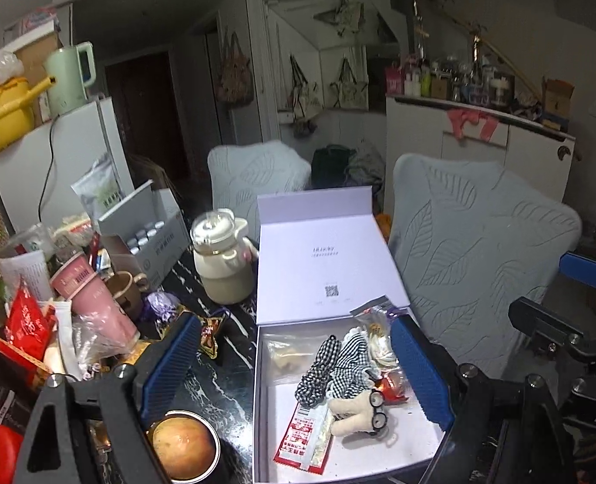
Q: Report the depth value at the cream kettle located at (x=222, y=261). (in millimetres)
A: roughly 417 millimetres
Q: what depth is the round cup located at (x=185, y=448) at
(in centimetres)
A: roughly 20 centimetres
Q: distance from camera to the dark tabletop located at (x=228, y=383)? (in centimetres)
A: roughly 34 centimetres
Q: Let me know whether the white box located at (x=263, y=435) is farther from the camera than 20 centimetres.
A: yes
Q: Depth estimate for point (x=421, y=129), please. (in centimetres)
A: roughly 136 centimetres
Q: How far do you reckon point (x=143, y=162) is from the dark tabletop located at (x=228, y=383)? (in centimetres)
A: roughly 113 centimetres
